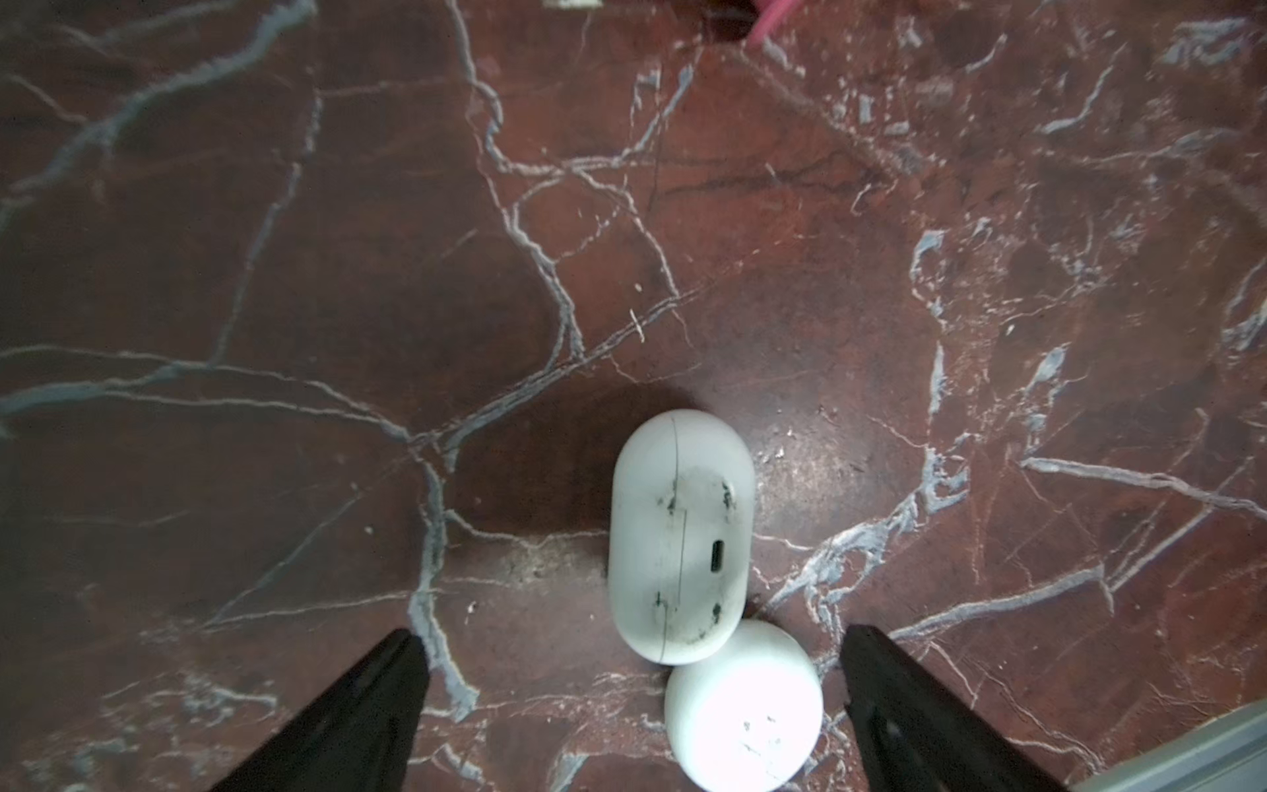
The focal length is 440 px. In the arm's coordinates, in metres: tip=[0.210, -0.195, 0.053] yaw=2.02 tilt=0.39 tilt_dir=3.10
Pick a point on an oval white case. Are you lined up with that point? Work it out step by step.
Oval white case: pixel (677, 535)
Spot straight below the gripper: (616, 585)
Error right in the picture ≈ 0.015 m
Error up in the picture ≈ 0.014 m
Picture right, in the arm's axes = (cos(yaw), sin(yaw)) = (cos(2.02), sin(2.02)) = (-0.434, 0.901)
Picture up, in the arm's axes = (-sin(yaw), cos(yaw)) = (-0.901, -0.434)
Move = error right × picture right + error up × picture up = 0.015 × (-0.434, 0.901) + 0.014 × (-0.901, -0.434) = (-0.019, 0.007) m
Target = tip + move = (0.210, -0.195) + (-0.019, 0.007) = (0.191, -0.188) m
Distance to move = √((-0.019)² + 0.007²) = 0.02025 m
Lined up (within 0.02 m)? 0.02025 ≥ 0.02, so no
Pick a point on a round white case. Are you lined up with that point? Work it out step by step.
Round white case: pixel (745, 705)
Spot straight below the gripper: (616, 585)
Error right in the picture ≈ 0.037 m
Error up in the picture ≈ -0.038 m
Picture right, in the arm's axes = (cos(yaw), sin(yaw)) = (cos(2.02), sin(2.02)) = (-0.434, 0.901)
Picture up, in the arm's axes = (-sin(yaw), cos(yaw)) = (-0.901, -0.434)
Move = error right × picture right + error up × picture up = 0.037 × (-0.434, 0.901) + (-0.038) × (-0.901, -0.434) = (0.018, 0.050) m
Target = tip + move = (0.210, -0.195) + (0.018, 0.050) = (0.228, -0.145) m
Distance to move = √(0.018² + 0.050²) = 0.053 m
Lined up (within 0.02 m)? 0.053 ≥ 0.02, so no
